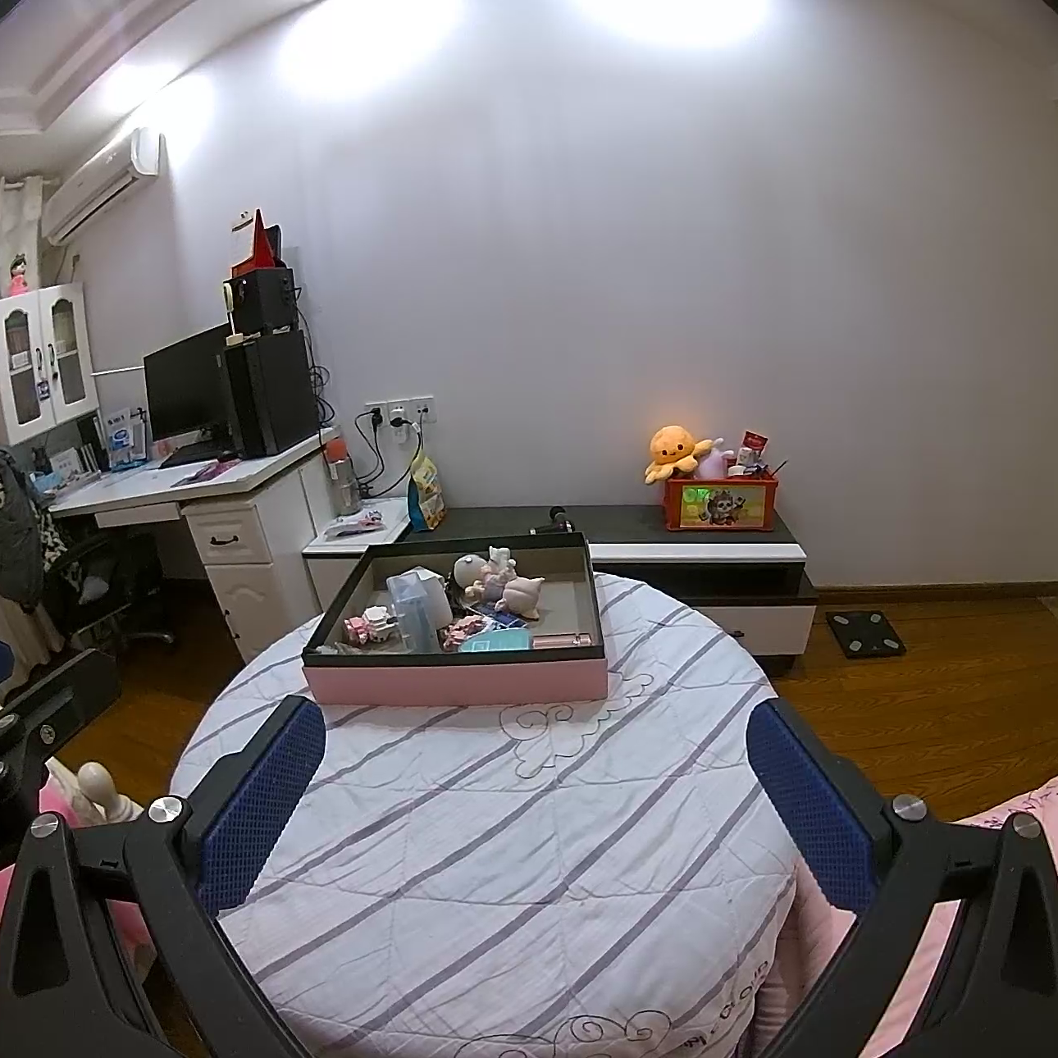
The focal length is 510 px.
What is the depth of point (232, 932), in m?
0.231
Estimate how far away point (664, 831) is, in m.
0.309
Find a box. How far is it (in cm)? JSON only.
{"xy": [722, 502], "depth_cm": 138.0}
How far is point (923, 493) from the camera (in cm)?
144.9
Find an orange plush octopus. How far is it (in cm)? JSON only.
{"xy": [676, 449], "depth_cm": 137.4}
